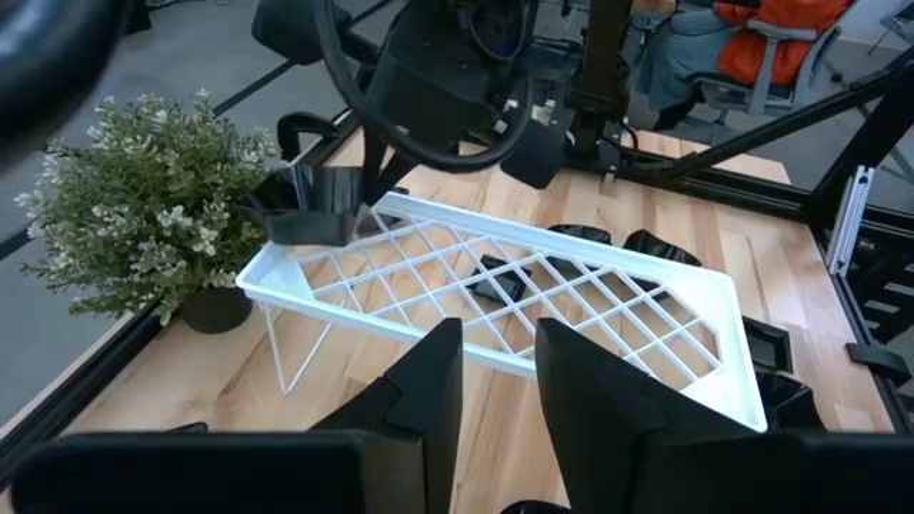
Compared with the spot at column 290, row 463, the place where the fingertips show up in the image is higher.
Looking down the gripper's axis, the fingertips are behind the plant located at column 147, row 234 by 0.222 meters.
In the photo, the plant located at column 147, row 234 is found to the left of the gripper.
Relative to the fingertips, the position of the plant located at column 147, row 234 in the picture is higher.
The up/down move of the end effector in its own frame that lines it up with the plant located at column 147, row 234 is 0.040 meters down.
